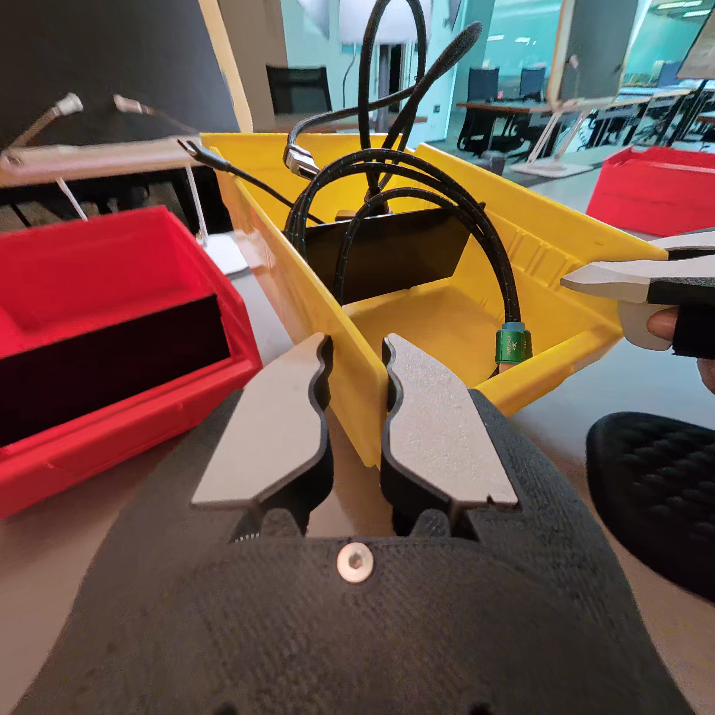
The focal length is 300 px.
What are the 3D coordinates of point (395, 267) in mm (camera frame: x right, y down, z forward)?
(33, -77, 258)

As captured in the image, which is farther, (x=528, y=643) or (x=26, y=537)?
(x=26, y=537)

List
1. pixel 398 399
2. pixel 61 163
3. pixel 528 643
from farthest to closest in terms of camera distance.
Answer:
pixel 61 163 > pixel 398 399 > pixel 528 643

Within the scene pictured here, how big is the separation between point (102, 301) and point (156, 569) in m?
0.46

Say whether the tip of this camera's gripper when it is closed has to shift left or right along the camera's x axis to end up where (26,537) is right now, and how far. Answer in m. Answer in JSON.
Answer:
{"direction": "left", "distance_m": 0.219}

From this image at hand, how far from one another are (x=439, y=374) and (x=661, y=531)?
202mm

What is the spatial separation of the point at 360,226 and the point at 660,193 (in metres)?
0.60

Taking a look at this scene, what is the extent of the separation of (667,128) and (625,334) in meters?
5.96

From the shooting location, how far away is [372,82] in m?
2.60

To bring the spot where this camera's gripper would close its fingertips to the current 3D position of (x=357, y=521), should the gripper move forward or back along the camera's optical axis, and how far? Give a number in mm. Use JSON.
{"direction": "forward", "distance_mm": 61}

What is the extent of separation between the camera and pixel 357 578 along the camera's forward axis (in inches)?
2.04

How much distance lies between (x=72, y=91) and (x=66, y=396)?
335 millimetres

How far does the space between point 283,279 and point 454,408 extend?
132 mm

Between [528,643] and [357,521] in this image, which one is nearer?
[528,643]

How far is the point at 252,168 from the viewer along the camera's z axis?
26.8cm

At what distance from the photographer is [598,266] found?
0.638ft

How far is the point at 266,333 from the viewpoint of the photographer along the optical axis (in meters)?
0.36

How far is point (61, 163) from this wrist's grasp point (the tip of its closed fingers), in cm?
41.8

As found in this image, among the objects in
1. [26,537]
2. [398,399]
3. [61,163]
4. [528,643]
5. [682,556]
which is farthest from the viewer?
[61,163]

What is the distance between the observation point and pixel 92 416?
260 millimetres

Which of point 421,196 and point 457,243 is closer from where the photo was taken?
point 421,196

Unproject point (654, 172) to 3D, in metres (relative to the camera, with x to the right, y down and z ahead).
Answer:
(0.479, -0.298, 0.483)

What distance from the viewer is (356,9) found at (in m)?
0.55

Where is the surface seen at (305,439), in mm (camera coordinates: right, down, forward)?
(-13, 21, 77)

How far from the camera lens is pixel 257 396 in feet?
0.30

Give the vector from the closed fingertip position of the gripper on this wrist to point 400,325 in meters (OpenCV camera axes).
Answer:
(0.039, -0.020, 0.126)

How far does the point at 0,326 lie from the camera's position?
32.0 centimetres
